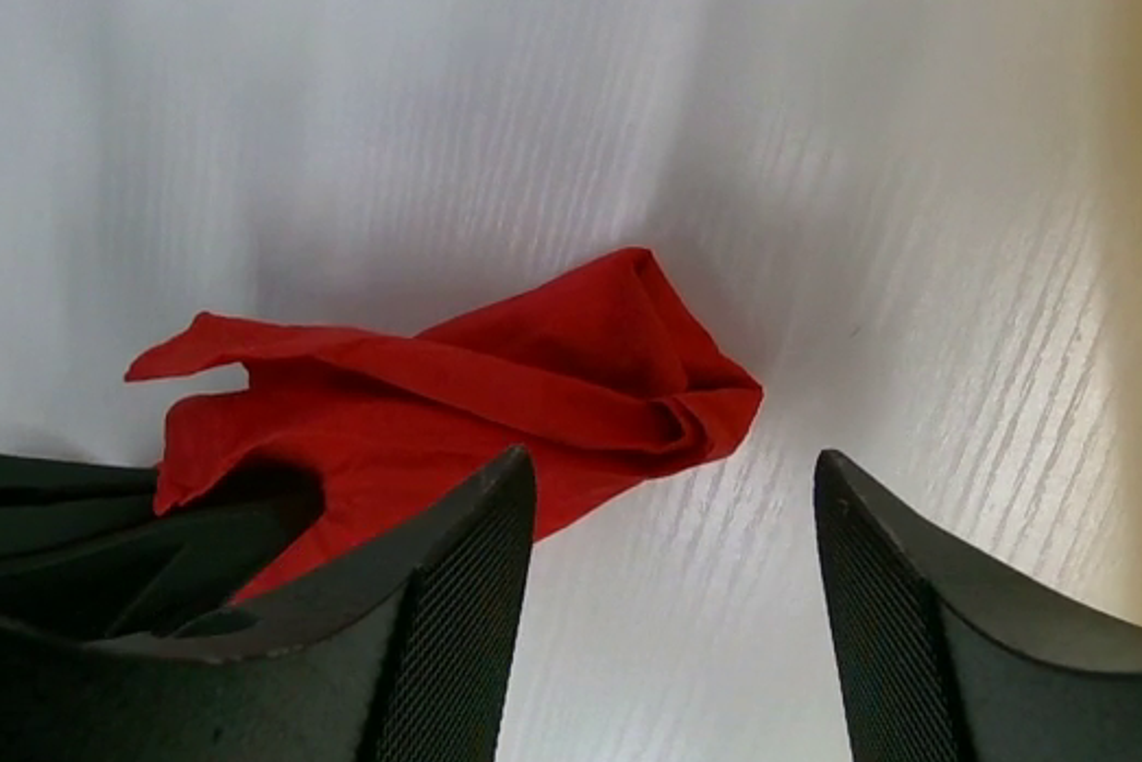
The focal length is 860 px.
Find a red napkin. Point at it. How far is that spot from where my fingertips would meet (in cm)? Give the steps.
Where the fingertips would meet: at (668, 473), depth ≈ 14.9 cm
Red napkin: at (590, 370), depth ≈ 18.8 cm
Forward = object depth - fingertip depth = 18.8 - 14.9 = 3.9 cm
Right of the fingertips ≈ -1.8 cm
Down from the fingertips ≈ -1.8 cm
Total distance = √(forward² + right² + down²) = √(3.9² + (-1.8)² + (-1.8)²) = 4.7 cm
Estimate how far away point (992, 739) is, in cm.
6.6
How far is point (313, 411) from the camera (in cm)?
20.0
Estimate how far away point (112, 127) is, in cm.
21.6
